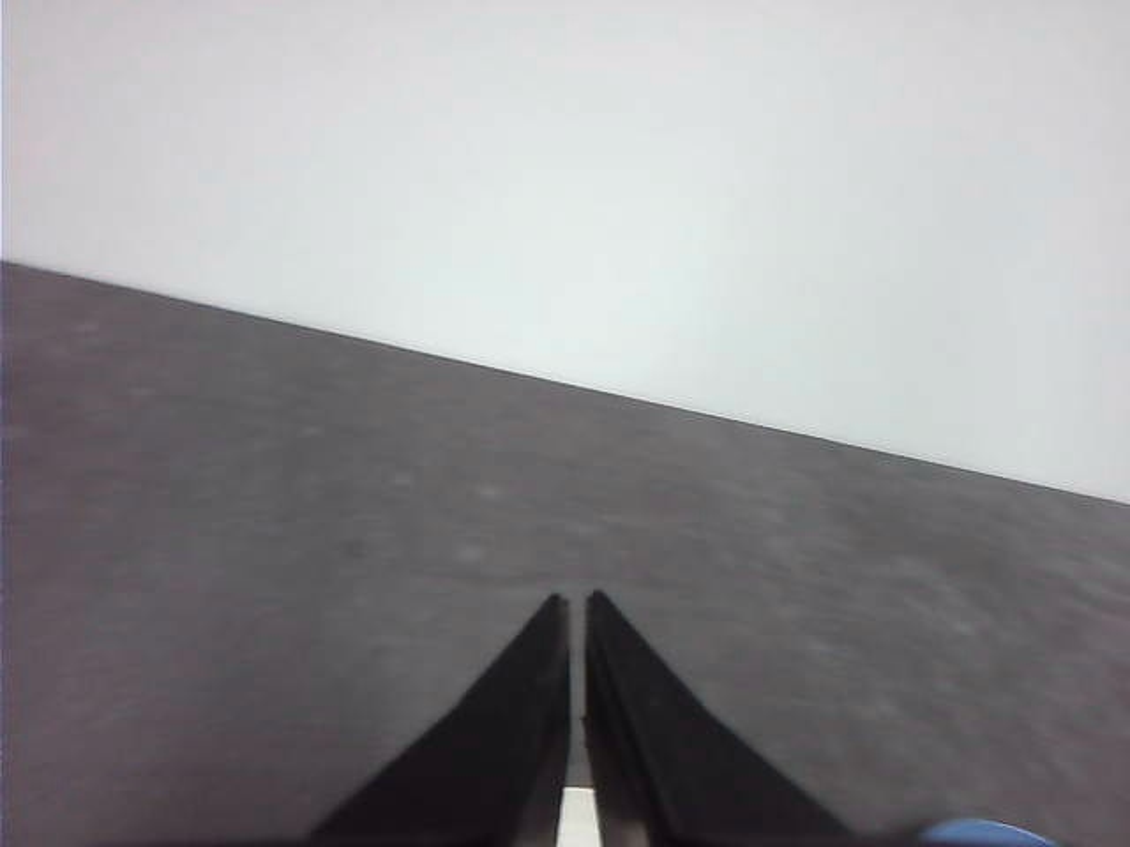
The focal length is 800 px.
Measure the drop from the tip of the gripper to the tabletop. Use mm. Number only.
274
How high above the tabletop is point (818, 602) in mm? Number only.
0
